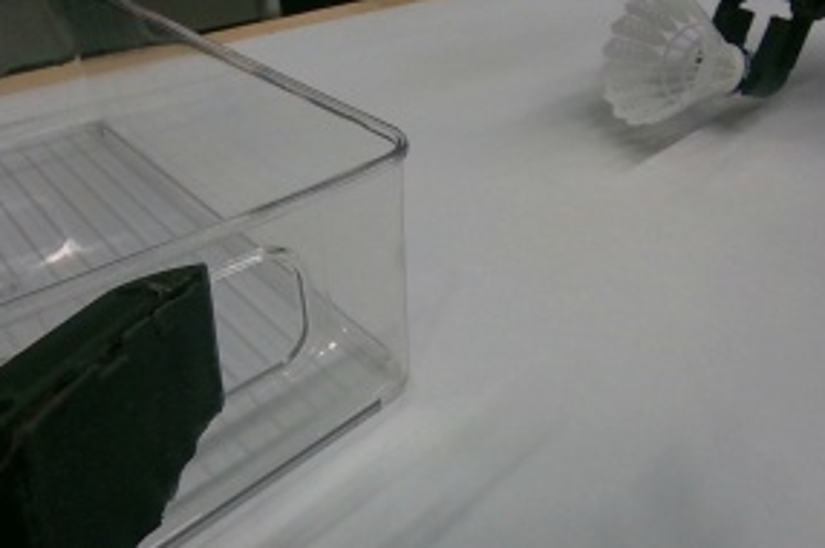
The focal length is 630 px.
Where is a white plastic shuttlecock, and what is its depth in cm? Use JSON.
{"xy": [673, 67], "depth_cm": 31.5}
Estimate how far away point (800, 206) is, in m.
0.280
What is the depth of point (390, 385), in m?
0.182
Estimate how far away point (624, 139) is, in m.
0.328
